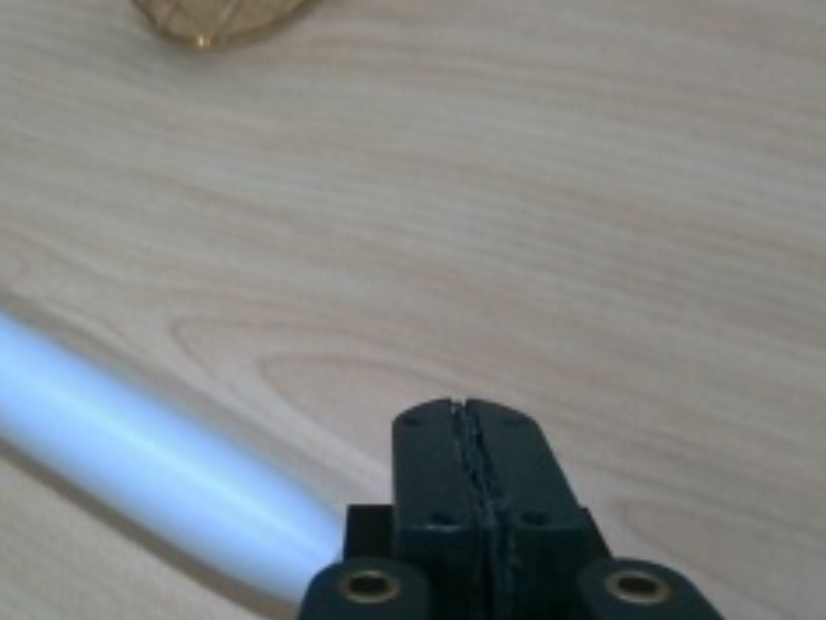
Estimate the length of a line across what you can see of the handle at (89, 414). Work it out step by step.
True size ~ 2.4 cm
Edges: (55, 472), (112, 376)
Size in the image = sqrt((112 - 55)**2 + (472 - 376)**2) = 112 px
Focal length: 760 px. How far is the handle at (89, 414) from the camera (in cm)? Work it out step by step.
Depth = focal length * true size / size in the image = 760 * 2.4 / 112 = 16.3 cm
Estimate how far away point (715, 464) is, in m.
0.16
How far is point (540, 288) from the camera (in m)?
0.19
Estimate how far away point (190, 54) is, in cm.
25.3
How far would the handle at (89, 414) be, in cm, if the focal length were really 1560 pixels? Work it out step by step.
Depth = focal length * true size / size in the image = 1560 * 2.4 / 112 = 33.4 cm
